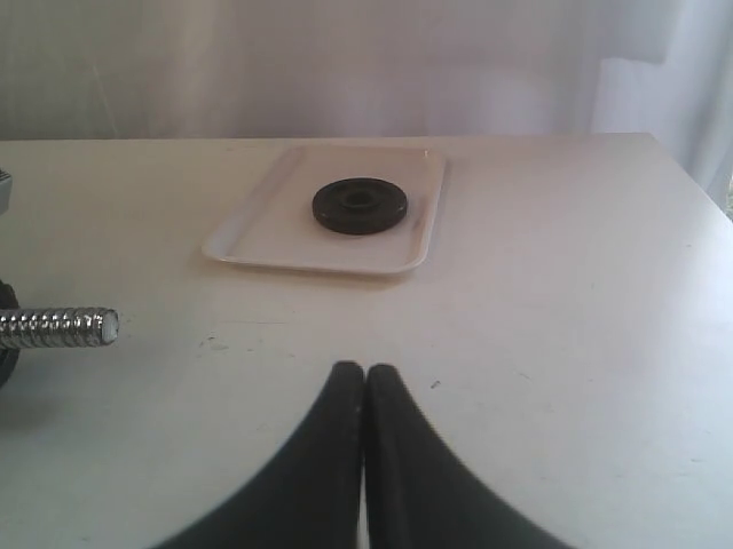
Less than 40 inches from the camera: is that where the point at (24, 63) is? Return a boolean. true
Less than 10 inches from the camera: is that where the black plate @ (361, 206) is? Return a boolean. false
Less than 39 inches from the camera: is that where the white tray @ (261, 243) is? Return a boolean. true
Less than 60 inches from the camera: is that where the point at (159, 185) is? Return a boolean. true
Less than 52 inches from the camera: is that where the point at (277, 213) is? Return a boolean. true
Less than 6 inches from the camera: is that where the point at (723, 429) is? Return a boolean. false
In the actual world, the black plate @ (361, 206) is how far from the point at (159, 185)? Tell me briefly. The black plate @ (361, 206) and the point at (159, 185) sit about 10.0 inches from each other.
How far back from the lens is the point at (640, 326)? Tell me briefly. Measured from the camera, the point at (640, 326) is 15.7 inches away.
